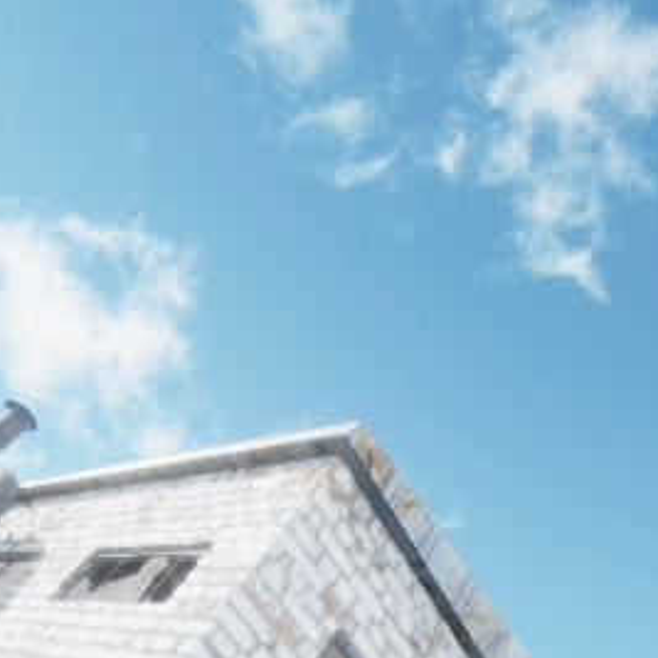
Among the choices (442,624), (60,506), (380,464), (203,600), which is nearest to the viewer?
(203,600)

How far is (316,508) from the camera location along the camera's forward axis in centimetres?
935

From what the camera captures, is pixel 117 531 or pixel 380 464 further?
pixel 117 531

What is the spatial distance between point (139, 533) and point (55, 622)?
171 centimetres

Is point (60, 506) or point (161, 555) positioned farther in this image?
point (60, 506)

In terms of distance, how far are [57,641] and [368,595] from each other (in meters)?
3.98

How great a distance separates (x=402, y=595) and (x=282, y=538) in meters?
2.34

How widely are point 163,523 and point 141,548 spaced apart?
467mm

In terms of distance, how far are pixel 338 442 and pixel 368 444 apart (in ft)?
1.30

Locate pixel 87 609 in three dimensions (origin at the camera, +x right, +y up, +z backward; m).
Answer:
(-3.14, -3.68, -9.67)

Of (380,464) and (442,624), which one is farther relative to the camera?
(442,624)

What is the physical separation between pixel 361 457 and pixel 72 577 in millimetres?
4801

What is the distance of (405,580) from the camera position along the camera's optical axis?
1025 cm

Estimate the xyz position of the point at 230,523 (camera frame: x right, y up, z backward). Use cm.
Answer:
(-126, -254, -973)

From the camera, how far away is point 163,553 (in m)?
10.2

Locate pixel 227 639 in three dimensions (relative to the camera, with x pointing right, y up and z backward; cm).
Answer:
(-110, -337, -795)

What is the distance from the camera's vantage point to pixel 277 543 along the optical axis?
8768mm

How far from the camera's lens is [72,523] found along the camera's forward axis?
42.2ft

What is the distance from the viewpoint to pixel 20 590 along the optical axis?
11479 mm

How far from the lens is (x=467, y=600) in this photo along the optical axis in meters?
10.7

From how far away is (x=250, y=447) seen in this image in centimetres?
1087

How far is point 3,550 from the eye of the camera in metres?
13.5

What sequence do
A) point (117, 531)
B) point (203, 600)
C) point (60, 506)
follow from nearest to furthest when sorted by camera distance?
point (203, 600)
point (117, 531)
point (60, 506)
